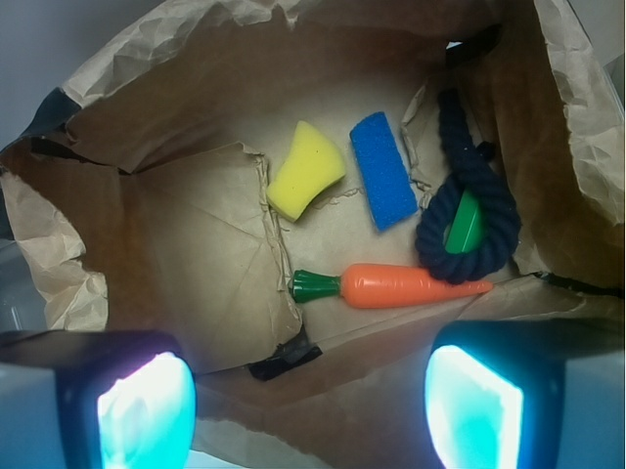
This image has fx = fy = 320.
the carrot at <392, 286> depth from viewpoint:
0.202 m
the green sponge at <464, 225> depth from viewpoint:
0.194 m
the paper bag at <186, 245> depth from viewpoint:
0.229 m
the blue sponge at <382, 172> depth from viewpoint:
0.200 m
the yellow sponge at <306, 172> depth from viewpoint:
0.195 m
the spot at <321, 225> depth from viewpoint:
0.225 m
